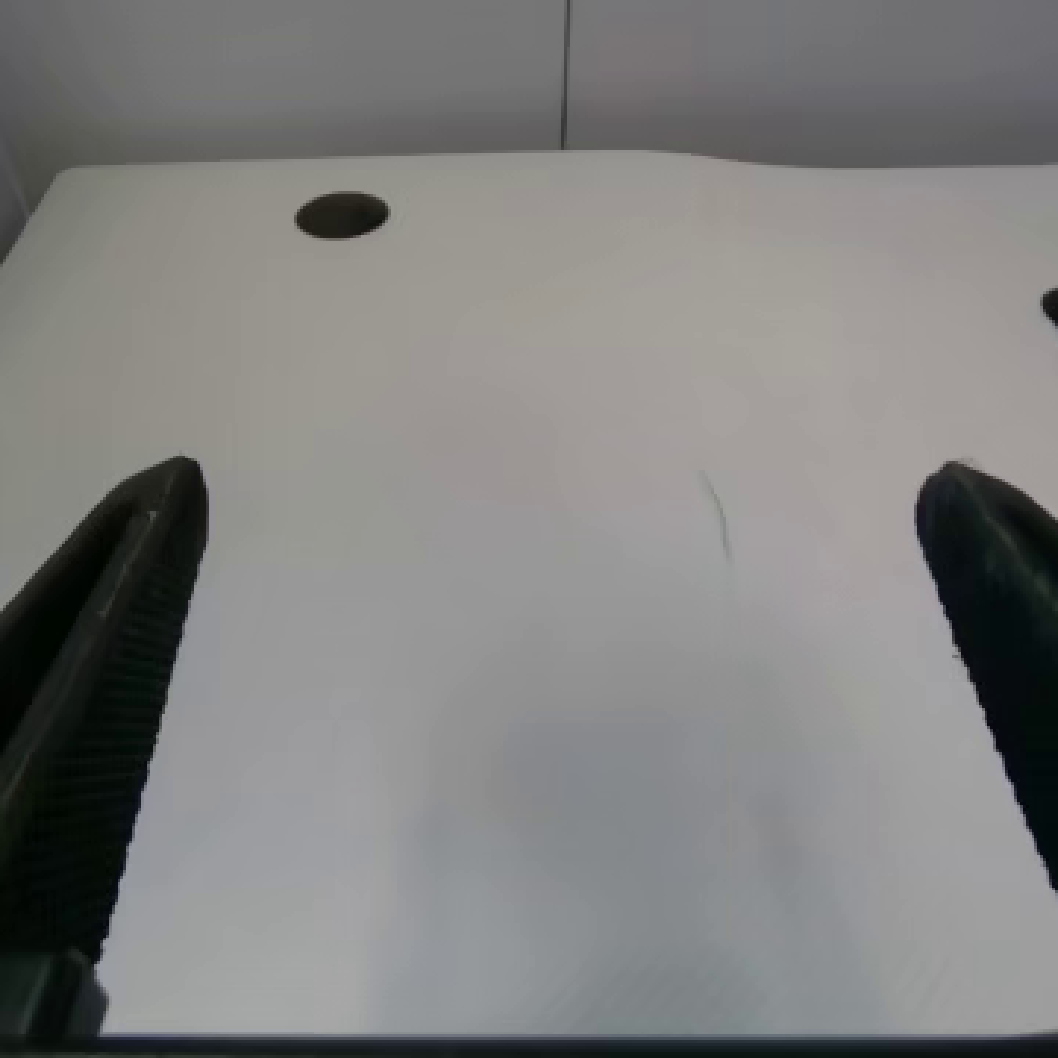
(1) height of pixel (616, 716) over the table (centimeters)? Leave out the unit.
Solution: 0.0
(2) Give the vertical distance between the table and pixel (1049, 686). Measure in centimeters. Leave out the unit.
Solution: 21.7
